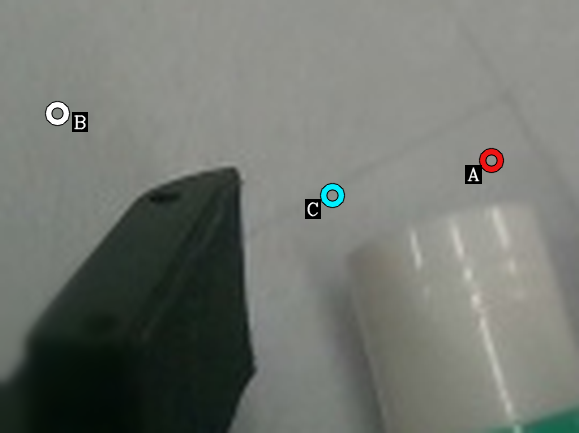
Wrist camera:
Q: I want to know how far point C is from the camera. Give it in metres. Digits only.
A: 0.137
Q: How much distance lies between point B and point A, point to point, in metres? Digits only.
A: 0.065
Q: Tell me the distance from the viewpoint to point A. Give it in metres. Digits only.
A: 0.136
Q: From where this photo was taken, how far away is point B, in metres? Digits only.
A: 0.145
